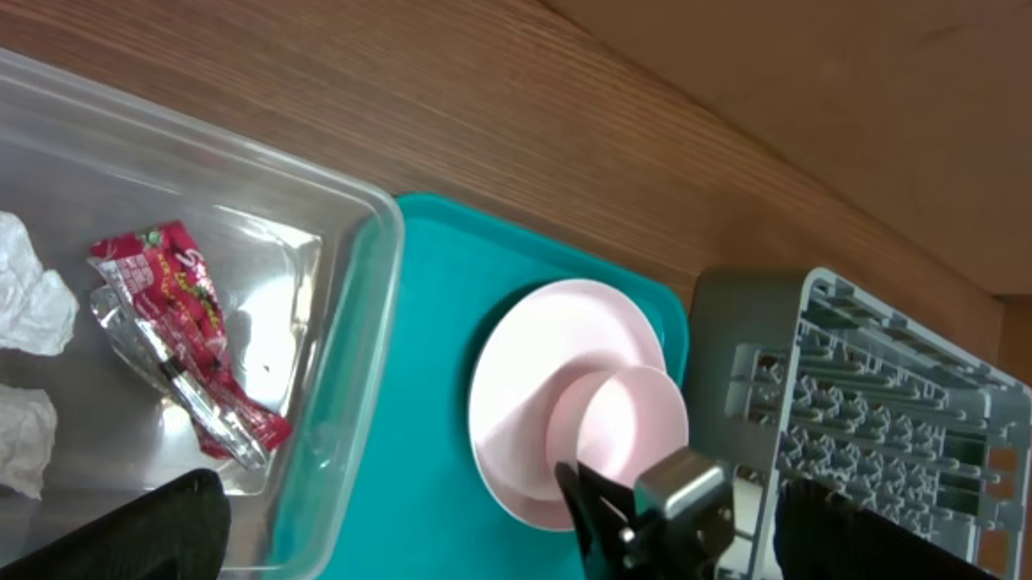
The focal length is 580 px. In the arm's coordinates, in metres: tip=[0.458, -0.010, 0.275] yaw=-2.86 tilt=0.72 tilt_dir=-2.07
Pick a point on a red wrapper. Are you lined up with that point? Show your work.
Red wrapper: at (151, 264)
Spot straight below the gripper: (248, 367)
Error right in the image ≈ -0.050 m
Error up in the image ≈ 0.055 m
Image right, in the arm's axes = (cos(yaw), sin(yaw)) = (cos(-2.86), sin(-2.86)) = (-0.961, -0.278)
Image up, in the arm's axes = (-sin(yaw), cos(yaw)) = (0.278, -0.961)
Move = error right · image right + error up · image up = -0.050 · (-0.961, -0.278) + 0.055 · (0.278, -0.961) = (0.063, -0.039) m
Target = tip + move = (0.458, -0.010) + (0.063, -0.039) = (0.521, -0.049) m
Length of the move = √(0.063² + (-0.039)²) = 0.074 m
Lined up (within 0.02 m)? 0.074 ≥ 0.02, so no
